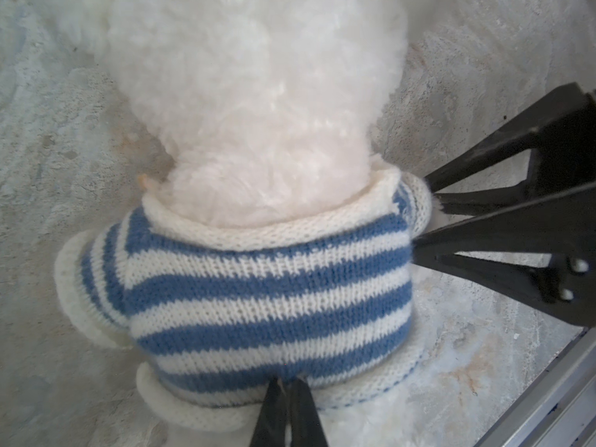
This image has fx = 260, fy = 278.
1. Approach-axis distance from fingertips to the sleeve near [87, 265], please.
0.9 inches
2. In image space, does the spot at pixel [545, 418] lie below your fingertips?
yes
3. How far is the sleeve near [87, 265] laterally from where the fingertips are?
left 2.9 inches
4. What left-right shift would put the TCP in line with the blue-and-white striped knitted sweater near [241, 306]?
left 0.5 inches
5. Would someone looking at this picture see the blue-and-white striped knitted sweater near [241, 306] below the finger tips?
no
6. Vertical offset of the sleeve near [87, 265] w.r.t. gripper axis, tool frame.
up 1.4 inches
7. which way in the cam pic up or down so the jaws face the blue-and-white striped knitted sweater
up
